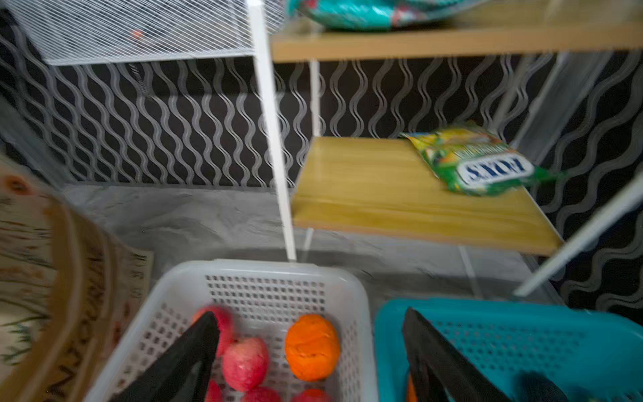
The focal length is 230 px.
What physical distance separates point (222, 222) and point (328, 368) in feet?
1.144

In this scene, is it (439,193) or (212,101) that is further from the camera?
(212,101)

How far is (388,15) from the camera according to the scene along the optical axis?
0.437 feet

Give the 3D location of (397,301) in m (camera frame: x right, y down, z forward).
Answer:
(0.098, 0.110, 0.249)

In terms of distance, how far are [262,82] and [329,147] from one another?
22.1 centimetres

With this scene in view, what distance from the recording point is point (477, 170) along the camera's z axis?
0.269m

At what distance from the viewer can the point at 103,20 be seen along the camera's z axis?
0.299 m

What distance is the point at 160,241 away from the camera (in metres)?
0.477

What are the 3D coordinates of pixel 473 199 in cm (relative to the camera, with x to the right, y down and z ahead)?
(19.8, 0.4, 27.1)

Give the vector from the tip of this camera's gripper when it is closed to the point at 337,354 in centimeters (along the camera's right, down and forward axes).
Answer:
(3.4, 12.8, 17.4)

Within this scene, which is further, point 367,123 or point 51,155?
point 51,155

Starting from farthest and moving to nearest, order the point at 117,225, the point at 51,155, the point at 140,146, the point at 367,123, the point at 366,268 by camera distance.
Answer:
the point at 51,155
the point at 140,146
the point at 117,225
the point at 367,123
the point at 366,268

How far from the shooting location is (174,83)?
48.9 cm

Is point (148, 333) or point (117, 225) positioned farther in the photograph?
point (117, 225)

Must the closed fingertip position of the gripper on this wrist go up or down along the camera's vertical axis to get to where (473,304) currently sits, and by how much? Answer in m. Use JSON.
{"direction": "down", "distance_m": 0.059}

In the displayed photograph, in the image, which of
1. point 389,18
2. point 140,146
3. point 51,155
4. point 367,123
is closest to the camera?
point 389,18

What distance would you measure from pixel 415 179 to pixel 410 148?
7.7cm

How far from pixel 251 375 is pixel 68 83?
0.706 meters

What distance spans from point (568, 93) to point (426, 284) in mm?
379

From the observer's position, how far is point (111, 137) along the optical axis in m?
0.596

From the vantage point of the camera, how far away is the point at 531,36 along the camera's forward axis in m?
0.123

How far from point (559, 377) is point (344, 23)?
15.93 inches

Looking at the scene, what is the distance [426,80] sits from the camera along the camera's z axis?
1.350ft

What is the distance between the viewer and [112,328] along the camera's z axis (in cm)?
28.6

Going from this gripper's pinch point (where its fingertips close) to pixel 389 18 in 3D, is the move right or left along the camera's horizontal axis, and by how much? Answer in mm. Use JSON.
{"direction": "right", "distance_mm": 49}

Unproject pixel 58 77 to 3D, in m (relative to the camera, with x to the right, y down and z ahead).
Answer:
(-0.574, -0.254, 0.512)

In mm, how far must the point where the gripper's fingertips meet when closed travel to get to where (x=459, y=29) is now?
170
